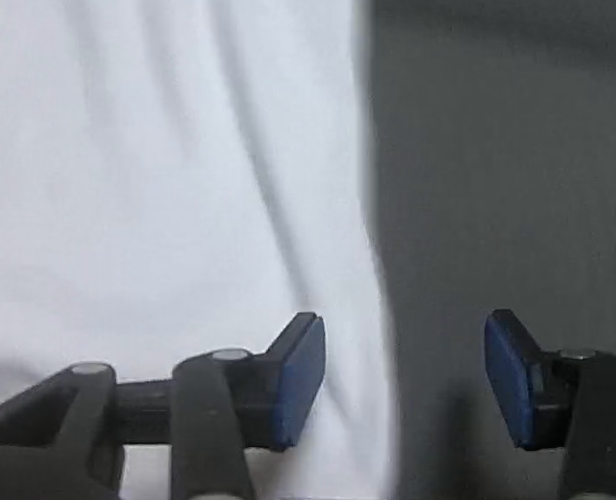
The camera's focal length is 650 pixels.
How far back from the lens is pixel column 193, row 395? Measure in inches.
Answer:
4 in.
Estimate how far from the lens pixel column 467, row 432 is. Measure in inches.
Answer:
8 in.
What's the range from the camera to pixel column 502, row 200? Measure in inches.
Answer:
10 in.
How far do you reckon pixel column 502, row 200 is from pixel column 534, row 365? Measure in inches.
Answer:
6 in.
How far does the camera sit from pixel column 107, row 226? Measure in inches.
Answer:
10 in.
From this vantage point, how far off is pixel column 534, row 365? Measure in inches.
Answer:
4 in.
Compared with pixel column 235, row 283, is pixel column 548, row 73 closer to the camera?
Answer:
No.
